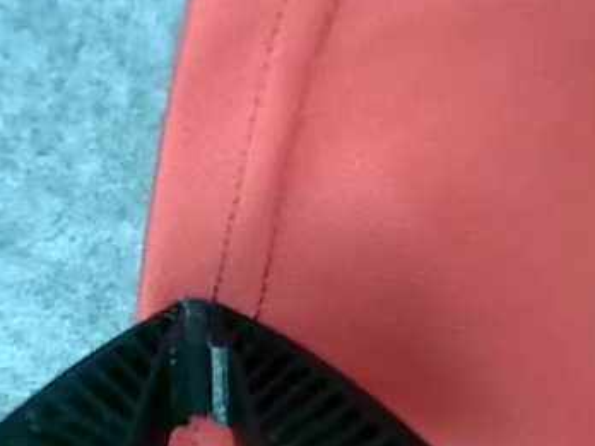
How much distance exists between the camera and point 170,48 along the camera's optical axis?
111mm

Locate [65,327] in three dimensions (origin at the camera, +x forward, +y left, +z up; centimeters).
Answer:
(12.5, 3.8, -1.7)

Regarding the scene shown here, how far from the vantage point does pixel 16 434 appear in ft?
0.308

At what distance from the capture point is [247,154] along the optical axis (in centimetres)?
11.4

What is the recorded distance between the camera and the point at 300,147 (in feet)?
0.378

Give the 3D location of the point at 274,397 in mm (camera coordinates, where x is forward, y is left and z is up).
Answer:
(103, 3, -23)

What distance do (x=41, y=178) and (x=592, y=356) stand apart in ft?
0.296

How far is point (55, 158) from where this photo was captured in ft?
0.379

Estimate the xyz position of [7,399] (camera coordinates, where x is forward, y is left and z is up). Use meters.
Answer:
(0.128, 0.048, -0.029)

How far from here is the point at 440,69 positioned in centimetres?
11.3

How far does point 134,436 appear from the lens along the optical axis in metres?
0.096

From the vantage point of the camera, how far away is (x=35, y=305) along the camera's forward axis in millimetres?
123

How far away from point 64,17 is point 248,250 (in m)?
0.044

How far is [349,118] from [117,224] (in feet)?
0.129

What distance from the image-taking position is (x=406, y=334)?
0.409 ft

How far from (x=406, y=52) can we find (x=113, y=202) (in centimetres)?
4.9

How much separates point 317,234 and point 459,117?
27mm
